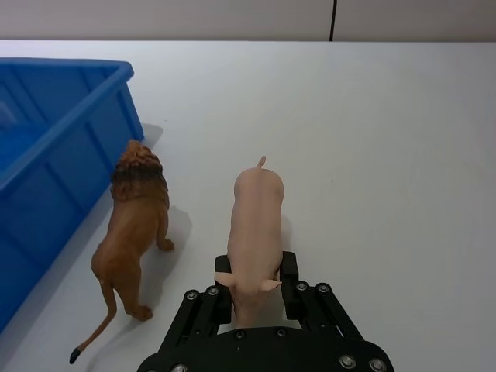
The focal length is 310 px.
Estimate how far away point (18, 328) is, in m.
0.181
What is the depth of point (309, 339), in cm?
10.7
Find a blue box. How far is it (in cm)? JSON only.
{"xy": [70, 74], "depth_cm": 27.7}
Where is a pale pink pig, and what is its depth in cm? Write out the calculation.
Pixel: (256, 210)
Opposite edges: (228, 238), (282, 247)
Size in pixels = sqrt((282 - 228)^2 + (247 - 238)^2) = 55 px
True size ≈ 2.9 cm
Distance = focal length * true size / size in pixels = 310 * 2.9 / 55 = 16.3 cm
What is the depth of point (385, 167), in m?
0.257
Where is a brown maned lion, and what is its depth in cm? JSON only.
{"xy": [138, 225], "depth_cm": 17.2}
